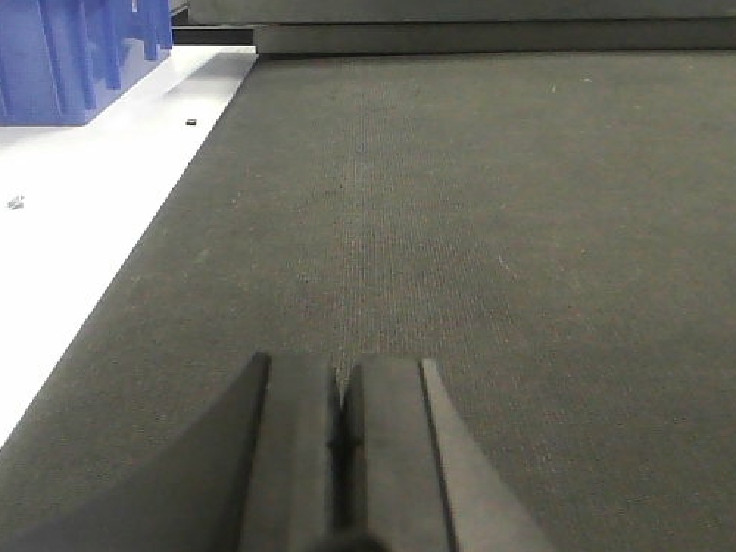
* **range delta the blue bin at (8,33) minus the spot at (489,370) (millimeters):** 417
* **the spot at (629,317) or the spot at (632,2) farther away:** spot at (632,2)
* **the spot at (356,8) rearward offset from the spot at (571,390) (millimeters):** 696
